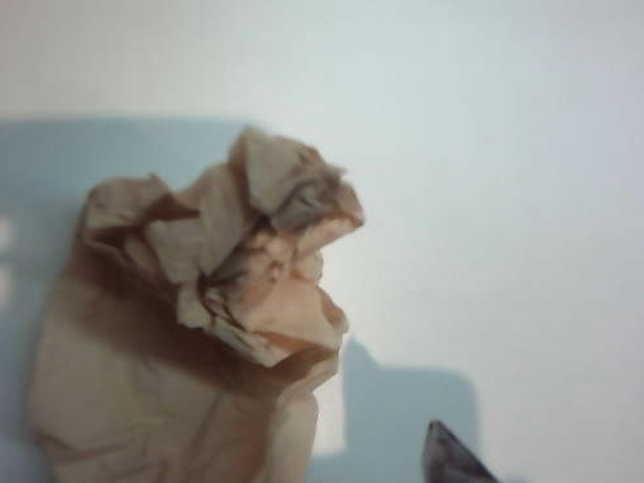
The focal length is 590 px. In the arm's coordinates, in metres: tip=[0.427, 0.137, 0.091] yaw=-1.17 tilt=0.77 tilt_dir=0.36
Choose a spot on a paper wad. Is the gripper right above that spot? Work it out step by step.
Paper wad: pixel (161, 332)
Where the gripper would land: (204, 393)
Gap right in the image ≈ -0.011 m
Gap up in the image ≈ 0.013 m
Image right, in the arm's axes = (cos(yaw), sin(yaw)) = (cos(-1.17), sin(-1.17)) = (0.390, -0.921)
Image up, in the arm's axes = (-sin(yaw), cos(yaw)) = (0.921, 0.390)
Move = gap right × image right + gap up × image up = -0.011 × (0.390, -0.921) + 0.013 × (0.921, 0.390) = (0.008, 0.015) m
Target = tip + move = (0.427, 0.137) + (0.008, 0.015) = (0.435, 0.152) m
Distance to move = √(0.008² + 0.015²) = 0.017 m
Lined up (within 0.02 m)? 0.017 < 0.02, so yes
